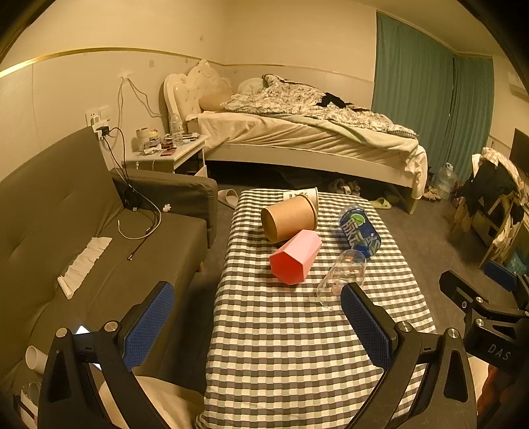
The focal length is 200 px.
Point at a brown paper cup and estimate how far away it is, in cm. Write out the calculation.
Pixel: (283, 219)
Opposite edges: (263, 228), (315, 209)
Apparent size = sqrt((315 - 263)**2 + (228 - 209)**2) = 55 px
True size ~ 11.1 cm
Depth = focal length * true size / apparent size = 200 * 11.1 / 55 = 40.4 cm
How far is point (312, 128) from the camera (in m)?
1.250
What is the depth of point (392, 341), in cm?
5.6
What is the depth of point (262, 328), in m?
0.269
